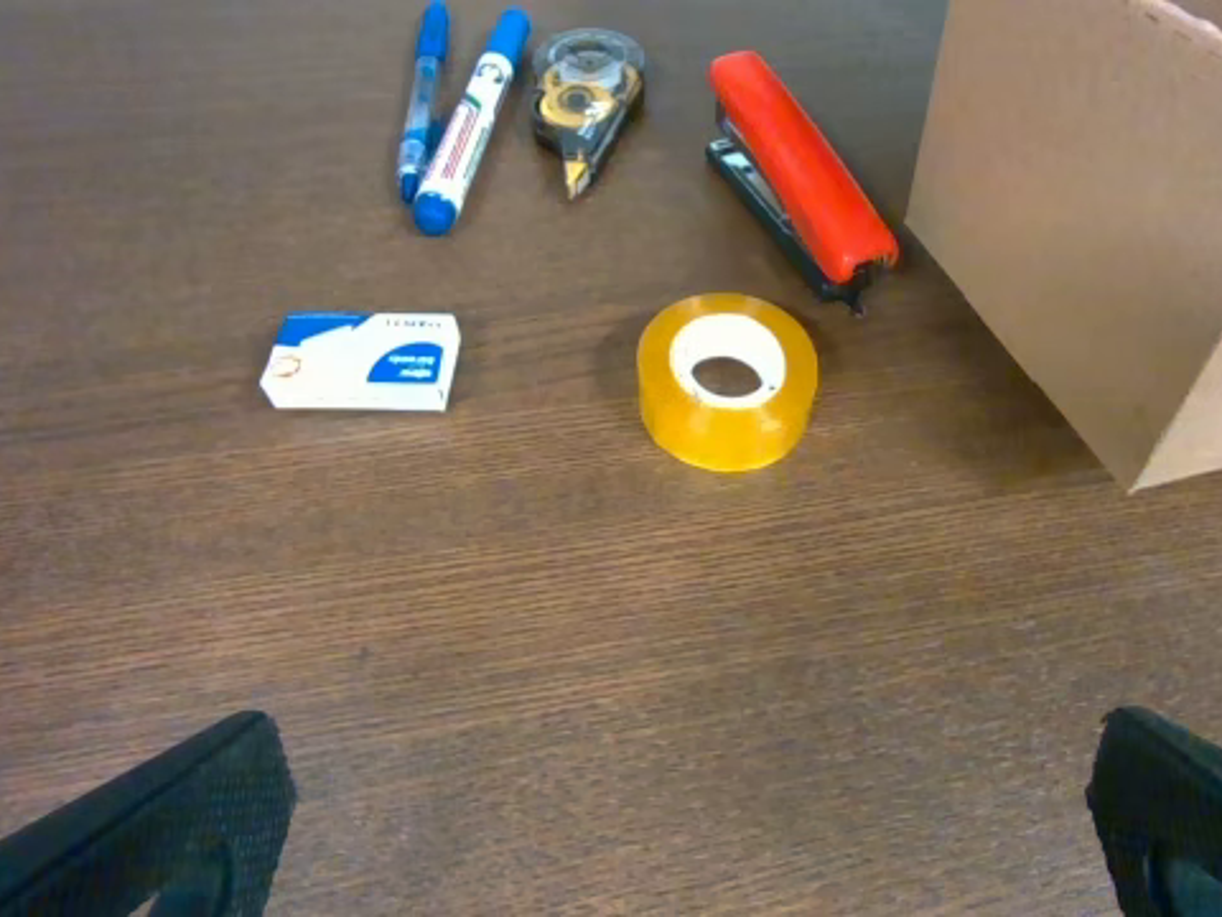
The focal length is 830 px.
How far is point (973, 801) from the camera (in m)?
0.195
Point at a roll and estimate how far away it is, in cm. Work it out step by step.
Location: (726, 431)
Edges: (640, 382), (815, 382)
Apparent span = 815 − 640 = 175 px
True span ≈ 5.1 cm
Depth = focal length × true span / apparent span = 830 × 5.1 / 175 = 24.2 cm
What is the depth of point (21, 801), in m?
0.186
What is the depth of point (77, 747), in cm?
19.3
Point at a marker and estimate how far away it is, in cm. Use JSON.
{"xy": [454, 164], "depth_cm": 29.7}
